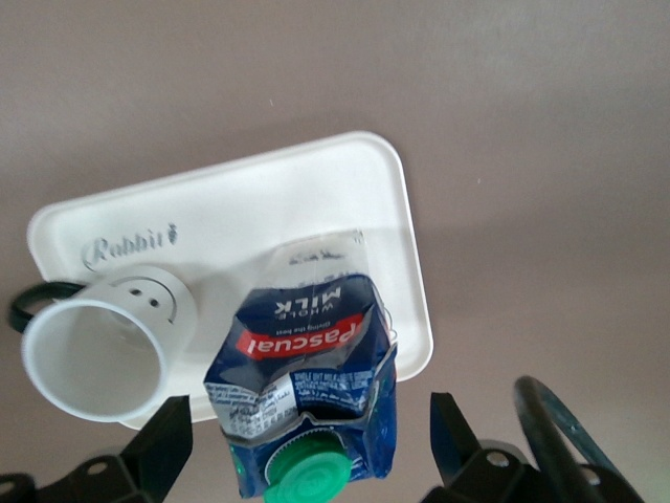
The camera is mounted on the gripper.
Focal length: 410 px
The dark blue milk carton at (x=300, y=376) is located 0.016 m from the end effector's fingertips.
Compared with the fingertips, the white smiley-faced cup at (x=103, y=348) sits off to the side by 0.177 m left.
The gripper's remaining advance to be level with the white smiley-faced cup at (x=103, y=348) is 0.160 m.
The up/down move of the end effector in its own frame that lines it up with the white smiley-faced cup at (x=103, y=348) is 0.036 m down.
